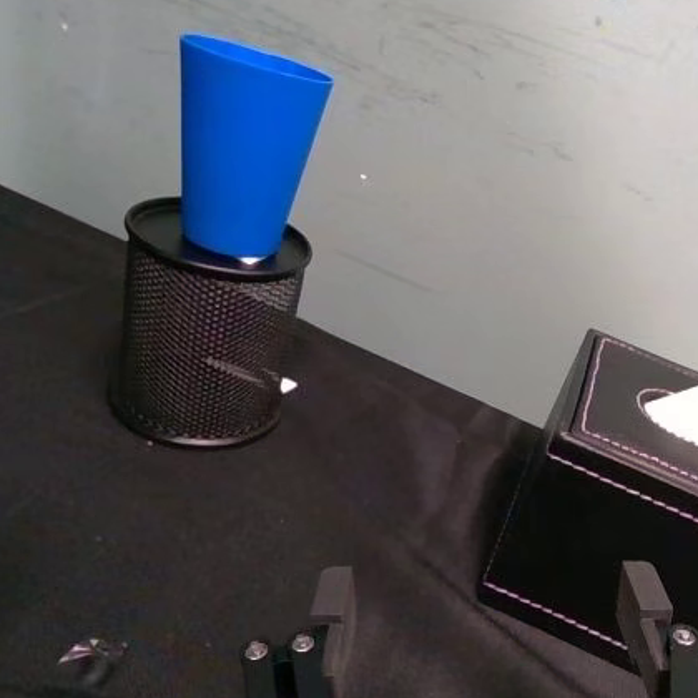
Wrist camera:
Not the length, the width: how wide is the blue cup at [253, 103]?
51 millimeters.
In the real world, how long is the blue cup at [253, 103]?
94 millimeters.
